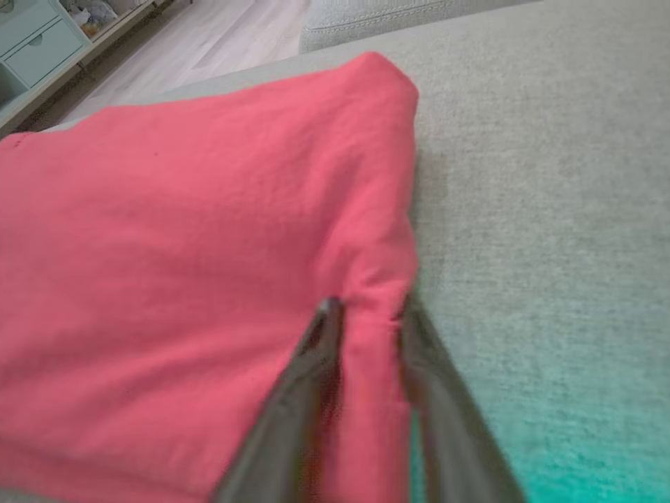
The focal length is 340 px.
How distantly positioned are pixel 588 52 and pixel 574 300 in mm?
133

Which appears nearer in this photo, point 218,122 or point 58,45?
point 218,122

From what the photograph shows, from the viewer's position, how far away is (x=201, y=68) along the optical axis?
157.4 cm

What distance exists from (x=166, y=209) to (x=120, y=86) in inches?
84.92

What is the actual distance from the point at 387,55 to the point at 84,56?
231.0 cm

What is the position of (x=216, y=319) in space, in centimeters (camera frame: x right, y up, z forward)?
(-3.4, -2.0, 10.0)

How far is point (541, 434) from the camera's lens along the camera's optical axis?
71mm

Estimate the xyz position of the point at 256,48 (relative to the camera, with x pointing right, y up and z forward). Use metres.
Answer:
(-0.316, 0.825, 1.489)

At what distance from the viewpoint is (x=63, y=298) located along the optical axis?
0.108 metres

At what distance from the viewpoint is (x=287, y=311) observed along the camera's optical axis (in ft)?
0.332

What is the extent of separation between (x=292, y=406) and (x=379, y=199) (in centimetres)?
5.9

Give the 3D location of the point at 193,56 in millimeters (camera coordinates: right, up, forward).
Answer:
(-658, 913, 1728)

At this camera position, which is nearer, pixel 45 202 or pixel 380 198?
pixel 380 198

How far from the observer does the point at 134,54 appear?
85.04 inches

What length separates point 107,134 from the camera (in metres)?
0.145

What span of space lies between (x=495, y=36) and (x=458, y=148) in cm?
10.3

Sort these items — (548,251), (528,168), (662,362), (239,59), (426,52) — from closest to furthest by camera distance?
(662,362) → (548,251) → (528,168) → (426,52) → (239,59)

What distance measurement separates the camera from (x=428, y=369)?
70mm

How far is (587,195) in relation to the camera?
10.2 centimetres

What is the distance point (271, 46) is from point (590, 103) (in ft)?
5.133

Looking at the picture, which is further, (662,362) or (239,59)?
(239,59)

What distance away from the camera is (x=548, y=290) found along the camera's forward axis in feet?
0.293

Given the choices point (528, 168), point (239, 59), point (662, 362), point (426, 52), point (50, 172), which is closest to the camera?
point (662, 362)
